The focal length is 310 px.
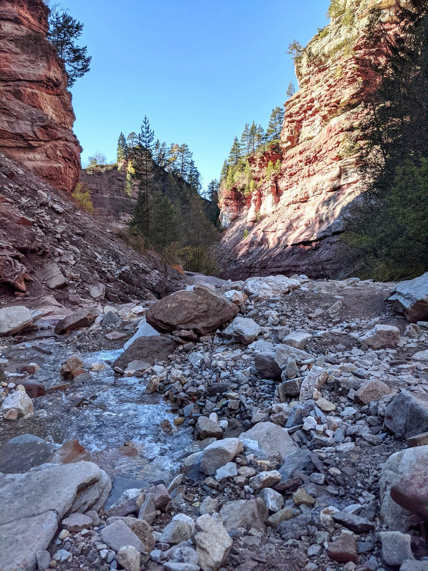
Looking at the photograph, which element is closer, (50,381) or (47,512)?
(47,512)

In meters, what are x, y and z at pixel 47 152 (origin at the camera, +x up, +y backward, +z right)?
(6.44, -15.11, -8.03)

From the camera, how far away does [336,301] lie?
21.2 feet

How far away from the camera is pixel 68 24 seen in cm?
1825

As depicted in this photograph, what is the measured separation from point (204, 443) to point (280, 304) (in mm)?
3949

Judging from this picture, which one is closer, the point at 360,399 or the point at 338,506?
the point at 338,506

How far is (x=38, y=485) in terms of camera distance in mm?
2166

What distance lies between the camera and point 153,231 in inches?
882

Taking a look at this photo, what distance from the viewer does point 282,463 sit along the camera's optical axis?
2609 mm

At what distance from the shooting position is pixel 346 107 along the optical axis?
23328 millimetres

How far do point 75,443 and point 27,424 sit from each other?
93 centimetres

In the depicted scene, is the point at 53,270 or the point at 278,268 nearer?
the point at 53,270

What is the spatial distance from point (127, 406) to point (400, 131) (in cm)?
1265

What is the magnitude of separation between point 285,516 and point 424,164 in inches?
351

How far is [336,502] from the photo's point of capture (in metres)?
2.05

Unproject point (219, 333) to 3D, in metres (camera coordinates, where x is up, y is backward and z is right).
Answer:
(-0.93, -6.06, 0.11)

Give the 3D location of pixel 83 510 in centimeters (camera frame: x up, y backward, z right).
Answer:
(-152, -210, -88)

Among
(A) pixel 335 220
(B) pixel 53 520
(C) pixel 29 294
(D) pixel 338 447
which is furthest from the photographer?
(A) pixel 335 220

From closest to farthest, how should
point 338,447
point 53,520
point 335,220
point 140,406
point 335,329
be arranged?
point 53,520 < point 338,447 < point 140,406 < point 335,329 < point 335,220

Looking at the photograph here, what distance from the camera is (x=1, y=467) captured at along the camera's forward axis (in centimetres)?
294

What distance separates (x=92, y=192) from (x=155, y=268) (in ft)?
113

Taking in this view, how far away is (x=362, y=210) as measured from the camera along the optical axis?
46.2ft

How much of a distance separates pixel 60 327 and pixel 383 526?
23.7ft
